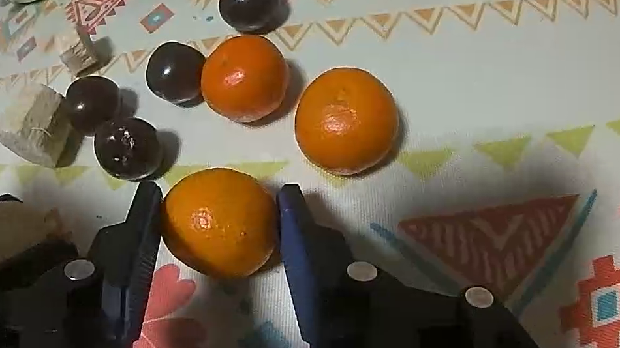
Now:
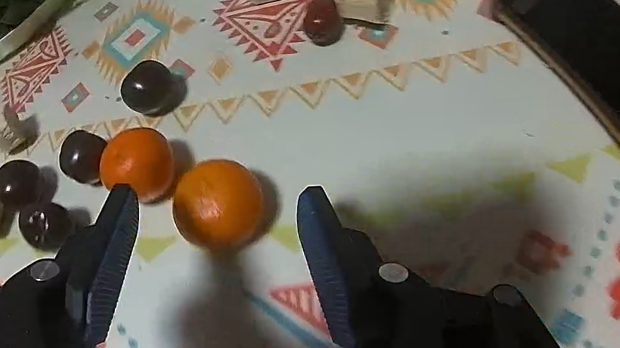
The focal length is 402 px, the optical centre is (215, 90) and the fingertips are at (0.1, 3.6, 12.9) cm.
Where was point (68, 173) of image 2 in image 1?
[157, 89]
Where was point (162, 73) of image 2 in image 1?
out of view
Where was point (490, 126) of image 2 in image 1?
[599, 67]
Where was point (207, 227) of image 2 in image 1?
[340, 140]
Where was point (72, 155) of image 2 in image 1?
[163, 69]
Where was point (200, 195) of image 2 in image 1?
[335, 104]
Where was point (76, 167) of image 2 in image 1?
[167, 82]
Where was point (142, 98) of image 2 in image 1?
[244, 12]
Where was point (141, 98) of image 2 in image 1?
[242, 12]
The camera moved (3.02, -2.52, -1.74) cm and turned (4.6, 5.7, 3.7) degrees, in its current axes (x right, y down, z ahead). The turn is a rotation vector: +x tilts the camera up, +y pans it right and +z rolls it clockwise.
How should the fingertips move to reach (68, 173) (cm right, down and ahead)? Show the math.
Match in image 1: (157, 89)
Lens distortion: too large to triangulate
Depth by eye ≈ 18.6 cm
Right of the camera ≈ -7.2 cm
Down from the camera ≈ 4.1 cm
Offset = (right, down, depth) - fingertips = (-7.2, 4.1, 18.6) - (0.1, 3.6, 12.9) = (-7.3, 0.5, 5.7) cm
Between the fingers? no
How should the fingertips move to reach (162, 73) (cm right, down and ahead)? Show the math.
Match in image 1: out of view, so can't triangulate
Depth by eye ≈ 20.3 cm
Right of the camera = (x - centre x) * depth / focal length = (162 - 215) * 20.3 / 402 = -2.7 cm
Down from the camera = (y - centre y) * depth / focal length = (73 - 90) * 20.3 / 402 = -0.9 cm
Offset = (right, down, depth) - fingertips = (-2.7, -0.9, 20.3) - (0.1, 3.6, 12.9) = (-2.8, -4.5, 7.4) cm
Between the fingers? no
